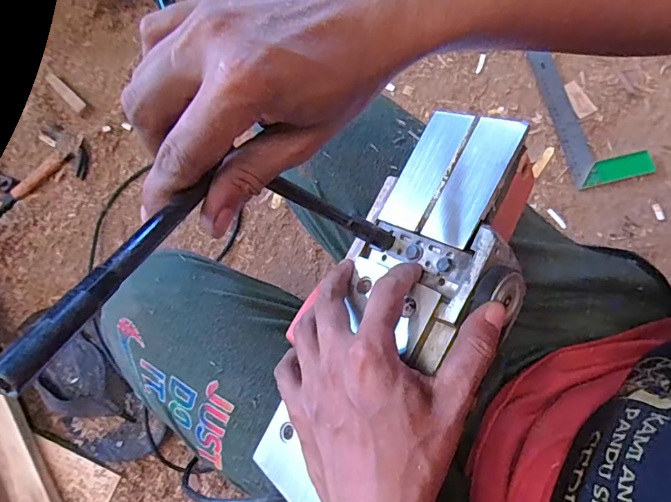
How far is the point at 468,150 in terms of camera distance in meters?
0.30

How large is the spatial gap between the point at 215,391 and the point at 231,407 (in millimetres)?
18

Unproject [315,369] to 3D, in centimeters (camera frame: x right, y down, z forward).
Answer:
(-1.2, 7.0, 27.5)

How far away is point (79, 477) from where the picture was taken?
65.7cm

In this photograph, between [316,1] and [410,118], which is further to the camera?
[410,118]

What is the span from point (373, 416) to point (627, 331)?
0.26m

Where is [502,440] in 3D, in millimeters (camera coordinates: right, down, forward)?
(128, 146, 358)

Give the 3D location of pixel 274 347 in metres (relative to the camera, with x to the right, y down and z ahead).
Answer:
(-0.050, 0.079, 0.380)

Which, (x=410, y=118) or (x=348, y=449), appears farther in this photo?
(x=410, y=118)

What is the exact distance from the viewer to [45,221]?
796 mm

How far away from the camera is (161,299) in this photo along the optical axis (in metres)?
0.38

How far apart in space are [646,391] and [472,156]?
17.6cm

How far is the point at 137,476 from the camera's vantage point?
664mm

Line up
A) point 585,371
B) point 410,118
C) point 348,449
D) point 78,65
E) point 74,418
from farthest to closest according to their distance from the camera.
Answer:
1. point 78,65
2. point 74,418
3. point 410,118
4. point 585,371
5. point 348,449

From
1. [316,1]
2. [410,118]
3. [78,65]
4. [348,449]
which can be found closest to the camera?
[316,1]

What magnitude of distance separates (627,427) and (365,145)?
0.26 metres

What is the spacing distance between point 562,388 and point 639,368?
0.07 meters

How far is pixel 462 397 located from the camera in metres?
0.24

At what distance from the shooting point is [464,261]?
0.956 ft

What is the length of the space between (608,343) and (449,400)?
201 mm

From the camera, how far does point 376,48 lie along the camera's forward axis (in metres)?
0.20

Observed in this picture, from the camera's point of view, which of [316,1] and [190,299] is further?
[190,299]

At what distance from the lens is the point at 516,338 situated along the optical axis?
0.39m
